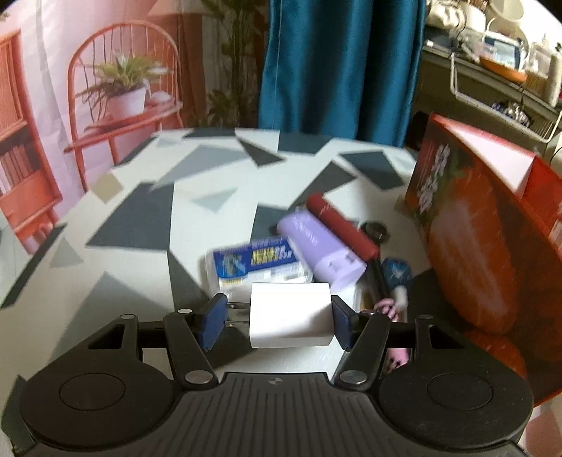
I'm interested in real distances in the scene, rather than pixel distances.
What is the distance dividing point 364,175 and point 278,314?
12.55 inches

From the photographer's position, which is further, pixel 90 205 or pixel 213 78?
pixel 213 78

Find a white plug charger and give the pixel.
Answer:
(290, 316)

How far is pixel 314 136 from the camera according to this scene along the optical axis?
0.506 metres

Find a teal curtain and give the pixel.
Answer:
(337, 63)

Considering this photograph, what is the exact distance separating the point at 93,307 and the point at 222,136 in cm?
39.4

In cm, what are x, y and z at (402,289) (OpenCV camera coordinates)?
(10.8, 4.4, 20.6)

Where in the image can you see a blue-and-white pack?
(256, 264)

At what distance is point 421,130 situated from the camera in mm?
855

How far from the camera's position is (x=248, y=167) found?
0.385 metres

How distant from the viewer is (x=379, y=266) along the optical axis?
22.3 cm

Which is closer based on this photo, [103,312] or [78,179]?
[103,312]

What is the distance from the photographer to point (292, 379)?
0.060 m

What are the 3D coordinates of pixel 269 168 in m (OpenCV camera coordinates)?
(-0.012, -0.102, 0.383)

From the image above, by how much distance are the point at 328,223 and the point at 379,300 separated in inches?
3.94

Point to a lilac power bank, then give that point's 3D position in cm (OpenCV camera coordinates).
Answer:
[320,250], at (3.8, 1.1, 22.9)

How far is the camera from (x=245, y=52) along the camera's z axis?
36.83 inches

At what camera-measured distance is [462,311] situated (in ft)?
0.594

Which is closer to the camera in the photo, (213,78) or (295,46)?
(295,46)

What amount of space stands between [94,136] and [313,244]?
82.1 cm

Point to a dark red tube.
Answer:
[342,225]

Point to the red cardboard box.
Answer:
(474, 246)

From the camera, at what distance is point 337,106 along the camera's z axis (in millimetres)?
470
